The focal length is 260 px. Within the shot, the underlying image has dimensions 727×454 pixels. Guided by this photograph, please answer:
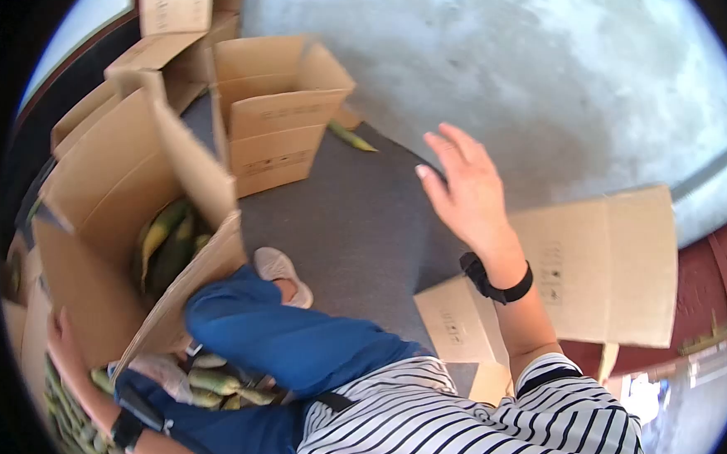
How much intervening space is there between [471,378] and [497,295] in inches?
39.85

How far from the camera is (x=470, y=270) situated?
1.032ft

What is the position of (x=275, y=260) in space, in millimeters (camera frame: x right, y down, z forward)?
(-279, 102, 771)

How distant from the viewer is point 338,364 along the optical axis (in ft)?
1.175

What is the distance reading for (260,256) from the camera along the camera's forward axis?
775mm

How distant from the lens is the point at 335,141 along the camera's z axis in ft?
3.584

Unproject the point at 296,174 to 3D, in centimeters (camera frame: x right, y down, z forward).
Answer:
(-25.0, -19.6, 90.9)

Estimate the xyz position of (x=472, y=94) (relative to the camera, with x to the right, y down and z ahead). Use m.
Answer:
(0.441, -0.564, 0.896)

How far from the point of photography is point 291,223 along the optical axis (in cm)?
93.4

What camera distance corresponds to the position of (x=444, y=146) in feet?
0.855

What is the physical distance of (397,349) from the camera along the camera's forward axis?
41.3cm

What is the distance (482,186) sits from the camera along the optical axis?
238 millimetres

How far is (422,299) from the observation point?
3.033 ft
